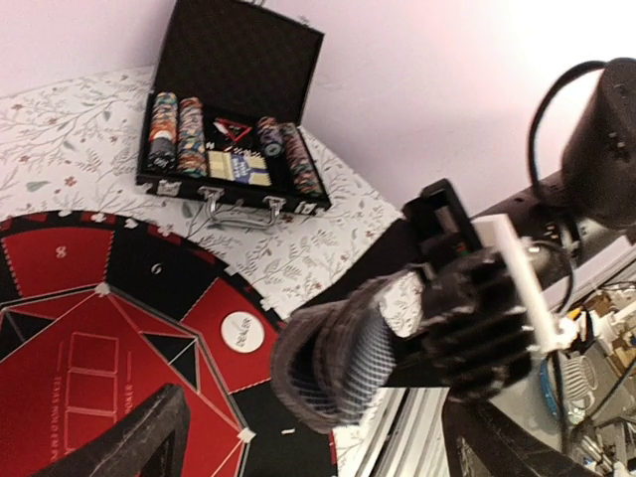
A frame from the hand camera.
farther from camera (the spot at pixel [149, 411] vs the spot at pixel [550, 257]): The spot at pixel [550, 257].
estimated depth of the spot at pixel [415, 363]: 0.15 metres.
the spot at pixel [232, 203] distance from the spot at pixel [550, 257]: 0.40 metres.
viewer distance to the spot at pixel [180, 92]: 0.51 metres.
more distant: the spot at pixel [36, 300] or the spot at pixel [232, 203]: The spot at pixel [232, 203].
